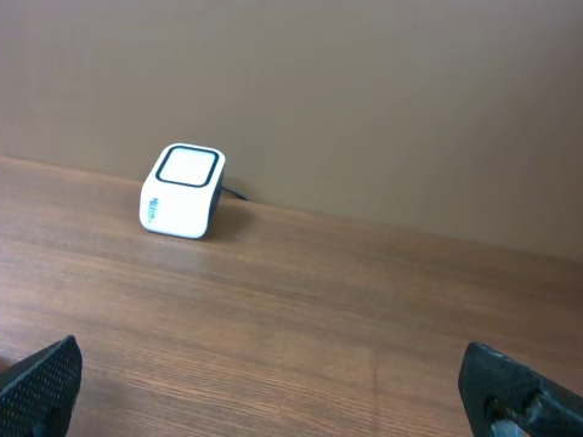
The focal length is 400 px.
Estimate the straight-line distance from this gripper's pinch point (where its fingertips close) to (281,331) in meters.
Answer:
0.294

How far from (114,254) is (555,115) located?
0.604 metres

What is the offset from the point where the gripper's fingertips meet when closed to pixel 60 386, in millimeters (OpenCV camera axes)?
(-46, 2, -11)

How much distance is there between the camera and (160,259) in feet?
1.496

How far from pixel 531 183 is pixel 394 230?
20.7 cm

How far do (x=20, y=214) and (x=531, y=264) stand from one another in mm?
726

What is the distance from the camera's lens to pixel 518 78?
53.8cm

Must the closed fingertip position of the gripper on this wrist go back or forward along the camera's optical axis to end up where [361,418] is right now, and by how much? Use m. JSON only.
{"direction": "forward", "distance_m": 0.212}

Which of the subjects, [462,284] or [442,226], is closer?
[462,284]

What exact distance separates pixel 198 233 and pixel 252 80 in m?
0.238

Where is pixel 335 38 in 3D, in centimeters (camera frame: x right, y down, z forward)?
(5.9, -24.4, 53.5)

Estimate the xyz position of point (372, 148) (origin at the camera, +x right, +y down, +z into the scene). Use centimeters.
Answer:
(12.0, -10.4, 59.6)

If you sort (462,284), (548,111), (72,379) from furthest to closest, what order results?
(548,111)
(462,284)
(72,379)

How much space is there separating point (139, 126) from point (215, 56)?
16.8 cm

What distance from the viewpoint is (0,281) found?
37.3cm

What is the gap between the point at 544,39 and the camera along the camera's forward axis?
1.692ft

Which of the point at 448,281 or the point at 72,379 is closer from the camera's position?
the point at 72,379

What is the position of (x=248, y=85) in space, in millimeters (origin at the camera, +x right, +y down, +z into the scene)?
(-64, -194, 572)

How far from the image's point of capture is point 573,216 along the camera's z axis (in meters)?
0.612

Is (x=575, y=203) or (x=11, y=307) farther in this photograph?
(x=575, y=203)

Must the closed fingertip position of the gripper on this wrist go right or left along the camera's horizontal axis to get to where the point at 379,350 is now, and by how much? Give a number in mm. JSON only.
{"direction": "right", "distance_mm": 89}

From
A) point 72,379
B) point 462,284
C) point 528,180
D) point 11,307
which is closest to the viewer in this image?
point 72,379

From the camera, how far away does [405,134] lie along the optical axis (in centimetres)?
58.2

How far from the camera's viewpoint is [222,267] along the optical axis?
1.516 feet

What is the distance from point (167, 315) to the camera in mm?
372

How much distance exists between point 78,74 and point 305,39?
35.1cm

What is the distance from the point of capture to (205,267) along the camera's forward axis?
1.497 feet
